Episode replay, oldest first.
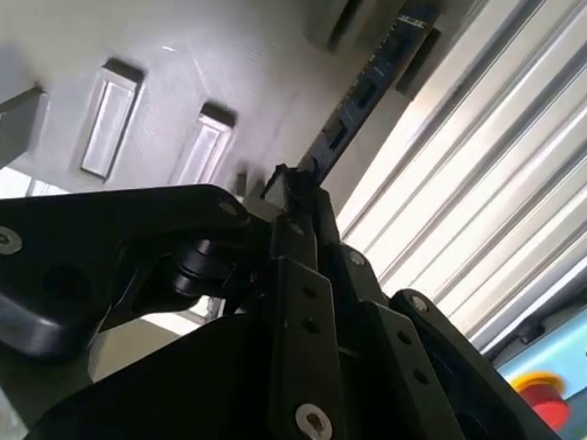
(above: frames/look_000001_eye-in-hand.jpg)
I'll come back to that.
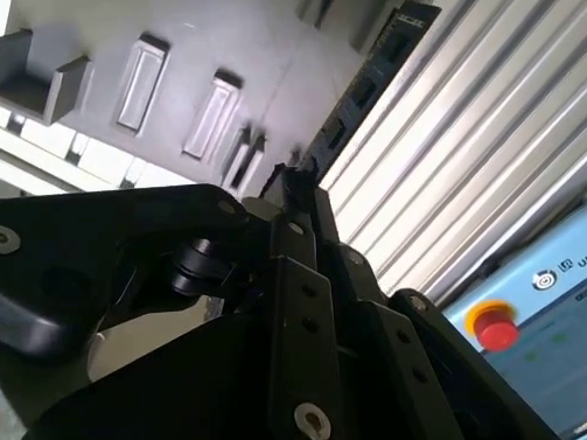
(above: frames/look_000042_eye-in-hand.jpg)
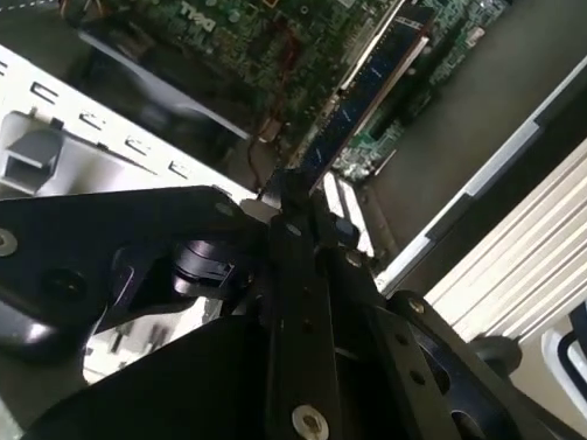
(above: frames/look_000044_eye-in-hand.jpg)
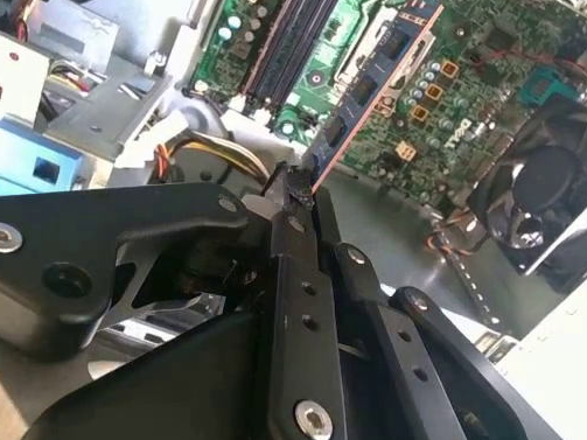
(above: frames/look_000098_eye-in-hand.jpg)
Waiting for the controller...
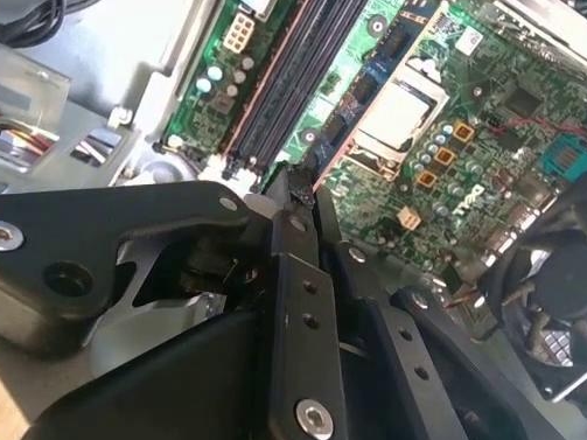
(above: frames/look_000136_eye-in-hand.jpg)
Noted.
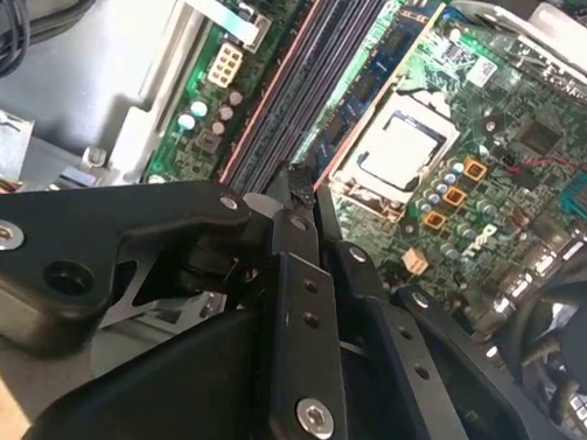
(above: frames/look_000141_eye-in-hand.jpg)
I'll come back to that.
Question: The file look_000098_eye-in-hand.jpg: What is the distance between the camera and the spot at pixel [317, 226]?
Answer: 5.4in.

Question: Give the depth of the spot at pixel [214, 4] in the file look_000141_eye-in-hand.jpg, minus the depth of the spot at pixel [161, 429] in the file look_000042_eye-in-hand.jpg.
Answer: 5.7in.

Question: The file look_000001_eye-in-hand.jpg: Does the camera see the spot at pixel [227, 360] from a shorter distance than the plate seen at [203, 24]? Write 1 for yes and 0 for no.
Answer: 1

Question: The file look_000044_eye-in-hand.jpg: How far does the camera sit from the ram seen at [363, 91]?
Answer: 6.0in.

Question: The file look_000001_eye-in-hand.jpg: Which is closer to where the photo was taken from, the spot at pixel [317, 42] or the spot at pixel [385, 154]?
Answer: The spot at pixel [317, 42].

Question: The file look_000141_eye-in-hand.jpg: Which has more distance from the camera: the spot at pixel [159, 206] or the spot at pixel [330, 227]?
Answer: The spot at pixel [330, 227].

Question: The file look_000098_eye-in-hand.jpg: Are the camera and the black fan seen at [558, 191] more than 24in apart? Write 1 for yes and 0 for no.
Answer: 0

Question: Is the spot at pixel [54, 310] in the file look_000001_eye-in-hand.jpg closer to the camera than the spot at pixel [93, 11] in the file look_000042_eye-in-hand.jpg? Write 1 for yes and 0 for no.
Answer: 1

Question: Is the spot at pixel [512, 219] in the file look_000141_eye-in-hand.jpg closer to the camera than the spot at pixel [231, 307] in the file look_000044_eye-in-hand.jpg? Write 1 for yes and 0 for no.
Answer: 0

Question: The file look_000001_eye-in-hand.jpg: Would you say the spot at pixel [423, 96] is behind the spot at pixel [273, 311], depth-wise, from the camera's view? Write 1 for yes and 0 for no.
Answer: 1

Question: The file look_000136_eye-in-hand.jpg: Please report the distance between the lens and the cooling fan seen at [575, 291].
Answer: 9.2in.

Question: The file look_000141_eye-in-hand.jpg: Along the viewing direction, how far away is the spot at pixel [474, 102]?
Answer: 9.9in.

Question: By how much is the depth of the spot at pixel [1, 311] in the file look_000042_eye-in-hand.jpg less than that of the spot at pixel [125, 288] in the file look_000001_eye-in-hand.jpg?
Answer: 1.0in.

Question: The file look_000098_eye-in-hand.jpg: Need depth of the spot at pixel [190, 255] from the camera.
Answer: 4.1in.

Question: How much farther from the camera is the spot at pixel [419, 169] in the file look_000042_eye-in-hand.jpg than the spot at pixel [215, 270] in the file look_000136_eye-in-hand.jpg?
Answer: 8.4in.

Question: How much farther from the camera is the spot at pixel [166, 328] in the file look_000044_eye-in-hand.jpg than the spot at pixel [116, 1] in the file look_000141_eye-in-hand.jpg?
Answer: 9.9in.

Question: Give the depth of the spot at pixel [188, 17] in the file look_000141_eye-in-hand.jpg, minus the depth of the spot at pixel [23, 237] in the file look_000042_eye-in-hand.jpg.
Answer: 6.4in.

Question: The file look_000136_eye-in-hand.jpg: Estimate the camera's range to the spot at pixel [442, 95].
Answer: 11.0in.

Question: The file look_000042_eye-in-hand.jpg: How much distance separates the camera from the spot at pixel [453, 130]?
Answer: 12.3in.

